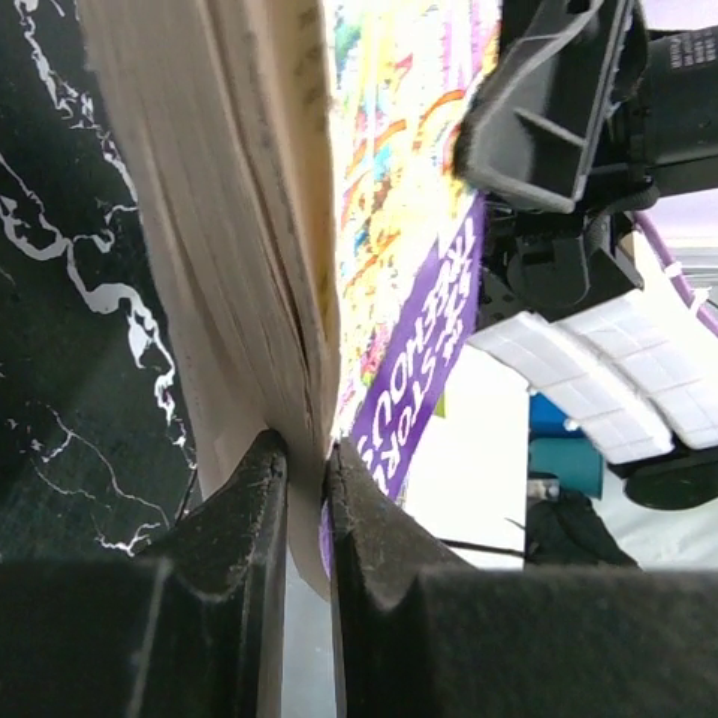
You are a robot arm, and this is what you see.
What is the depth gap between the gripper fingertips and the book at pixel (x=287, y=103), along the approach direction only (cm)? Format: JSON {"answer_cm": 1.6}
